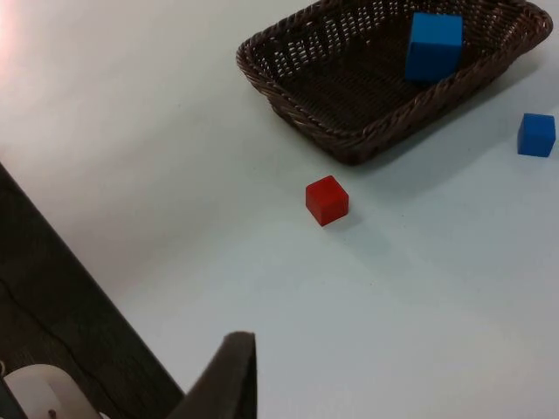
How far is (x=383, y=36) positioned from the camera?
641 mm

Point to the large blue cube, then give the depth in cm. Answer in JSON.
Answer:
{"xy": [433, 47], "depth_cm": 53.9}

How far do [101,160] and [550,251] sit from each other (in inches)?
17.21

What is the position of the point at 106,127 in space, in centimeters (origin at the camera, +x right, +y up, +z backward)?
(-19.0, 10.7, -59.1)

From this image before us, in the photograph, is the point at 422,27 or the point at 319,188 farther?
the point at 422,27

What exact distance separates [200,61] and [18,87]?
0.721 ft

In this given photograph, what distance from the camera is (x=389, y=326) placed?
0.421 meters

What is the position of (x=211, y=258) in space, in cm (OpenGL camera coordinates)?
(-6.0, -3.0, -47.3)

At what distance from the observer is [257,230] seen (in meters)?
0.489

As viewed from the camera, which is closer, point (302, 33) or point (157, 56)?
point (302, 33)

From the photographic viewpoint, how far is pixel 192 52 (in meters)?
0.668

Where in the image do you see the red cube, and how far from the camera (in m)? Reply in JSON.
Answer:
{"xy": [327, 200], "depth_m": 0.469}

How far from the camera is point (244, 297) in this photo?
44.6 centimetres

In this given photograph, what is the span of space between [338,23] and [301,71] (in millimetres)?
67

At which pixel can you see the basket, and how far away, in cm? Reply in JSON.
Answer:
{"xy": [289, 100], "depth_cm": 50.9}

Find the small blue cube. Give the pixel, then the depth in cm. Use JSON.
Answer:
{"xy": [534, 134], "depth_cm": 50.4}

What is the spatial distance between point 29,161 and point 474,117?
0.470 m

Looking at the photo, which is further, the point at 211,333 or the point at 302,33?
the point at 302,33

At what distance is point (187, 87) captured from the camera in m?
0.627

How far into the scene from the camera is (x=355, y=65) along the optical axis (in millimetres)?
612

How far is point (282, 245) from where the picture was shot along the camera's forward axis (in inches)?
18.74
